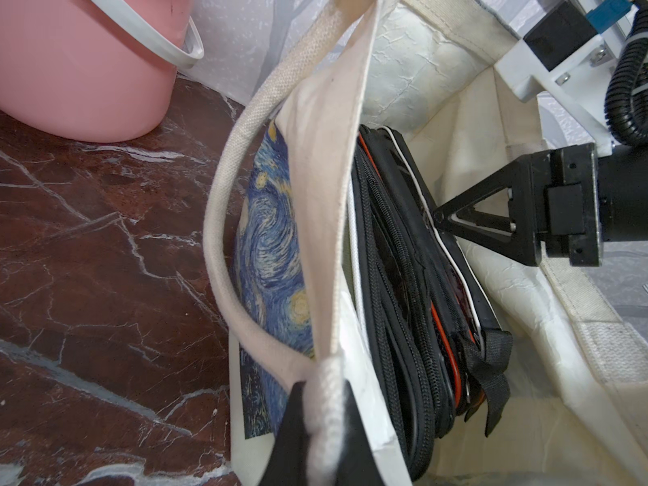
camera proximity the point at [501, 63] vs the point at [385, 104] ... The point at [501, 63].
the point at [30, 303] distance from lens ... 7.9 in.
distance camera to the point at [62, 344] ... 7.8 in.
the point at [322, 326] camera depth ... 3.2 in.
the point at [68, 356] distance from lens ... 7.8 in.
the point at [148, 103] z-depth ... 11.2 in.
